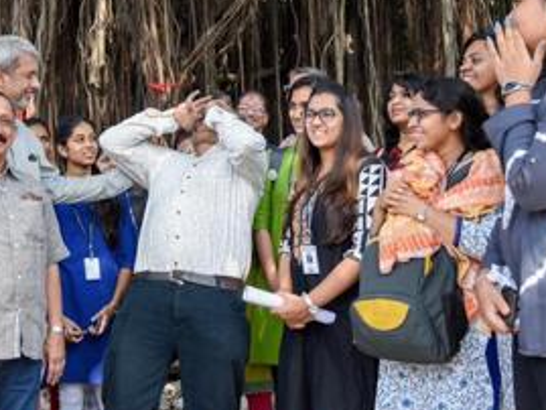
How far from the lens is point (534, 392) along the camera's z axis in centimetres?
198

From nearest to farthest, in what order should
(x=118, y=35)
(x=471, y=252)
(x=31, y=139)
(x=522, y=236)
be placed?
(x=522, y=236)
(x=471, y=252)
(x=31, y=139)
(x=118, y=35)

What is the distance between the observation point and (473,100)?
9.39 ft

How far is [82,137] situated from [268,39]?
2142 millimetres

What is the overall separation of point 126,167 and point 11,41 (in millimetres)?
513

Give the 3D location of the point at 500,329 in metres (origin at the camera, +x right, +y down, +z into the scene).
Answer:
(0.41, 0.23, 2.15)

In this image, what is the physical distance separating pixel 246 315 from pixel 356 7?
2667mm

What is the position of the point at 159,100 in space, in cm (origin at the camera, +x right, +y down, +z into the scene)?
(-45, -41, 446)

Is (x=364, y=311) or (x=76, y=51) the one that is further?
(x=76, y=51)

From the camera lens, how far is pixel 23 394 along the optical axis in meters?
2.95

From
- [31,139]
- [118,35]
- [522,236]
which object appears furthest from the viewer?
[118,35]

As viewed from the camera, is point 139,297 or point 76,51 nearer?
point 139,297

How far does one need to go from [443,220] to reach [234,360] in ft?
2.57

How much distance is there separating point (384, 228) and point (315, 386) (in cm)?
58

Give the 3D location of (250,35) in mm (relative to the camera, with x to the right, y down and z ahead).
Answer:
(-107, -821, 5477)

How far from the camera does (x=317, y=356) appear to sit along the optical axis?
10.4 feet

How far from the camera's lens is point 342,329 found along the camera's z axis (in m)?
3.13

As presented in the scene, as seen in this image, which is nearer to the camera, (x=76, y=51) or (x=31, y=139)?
(x=31, y=139)

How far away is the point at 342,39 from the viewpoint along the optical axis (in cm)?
490

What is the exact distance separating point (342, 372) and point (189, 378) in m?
0.41

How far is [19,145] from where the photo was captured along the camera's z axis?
310cm

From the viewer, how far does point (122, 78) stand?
4.75 meters

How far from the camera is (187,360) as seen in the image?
10.2ft
